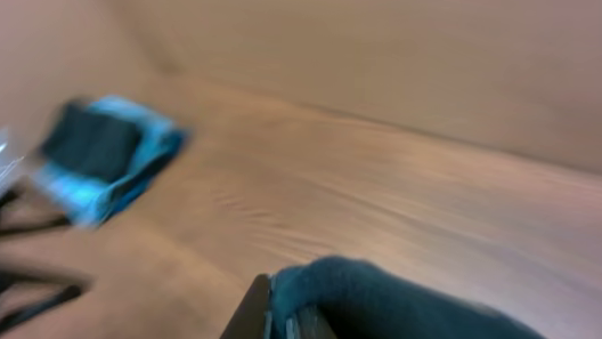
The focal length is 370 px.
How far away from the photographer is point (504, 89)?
51.1 cm

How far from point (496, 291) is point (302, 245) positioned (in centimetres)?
27.0

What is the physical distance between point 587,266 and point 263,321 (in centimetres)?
54.7

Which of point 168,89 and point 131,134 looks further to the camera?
point 168,89

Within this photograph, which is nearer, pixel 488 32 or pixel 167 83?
pixel 488 32

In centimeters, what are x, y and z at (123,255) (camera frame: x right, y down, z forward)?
(-33.8, 16.3, 68.6)

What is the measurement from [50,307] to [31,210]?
0.374 ft

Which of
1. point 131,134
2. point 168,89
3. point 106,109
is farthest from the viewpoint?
point 168,89

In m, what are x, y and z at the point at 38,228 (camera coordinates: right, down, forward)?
(-0.256, 0.058, 0.343)

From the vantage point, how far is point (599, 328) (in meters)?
0.435

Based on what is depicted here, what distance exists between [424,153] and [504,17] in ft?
0.825

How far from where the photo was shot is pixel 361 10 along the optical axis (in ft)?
1.760

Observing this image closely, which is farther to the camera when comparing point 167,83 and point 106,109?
point 167,83

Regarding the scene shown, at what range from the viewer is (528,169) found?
57.1 cm

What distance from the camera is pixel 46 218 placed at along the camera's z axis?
1.140 ft

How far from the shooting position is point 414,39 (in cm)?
52.6

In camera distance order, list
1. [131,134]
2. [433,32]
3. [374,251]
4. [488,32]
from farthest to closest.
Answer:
[131,134]
[374,251]
[433,32]
[488,32]

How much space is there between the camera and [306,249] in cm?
59.2

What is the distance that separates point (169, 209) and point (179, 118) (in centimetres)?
27.5

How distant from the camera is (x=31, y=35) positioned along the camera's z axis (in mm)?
767

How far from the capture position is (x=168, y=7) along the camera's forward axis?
31.90 inches

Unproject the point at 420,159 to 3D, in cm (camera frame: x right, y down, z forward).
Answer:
(19.9, -1.8, 63.5)

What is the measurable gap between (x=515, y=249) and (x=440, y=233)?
9.4cm
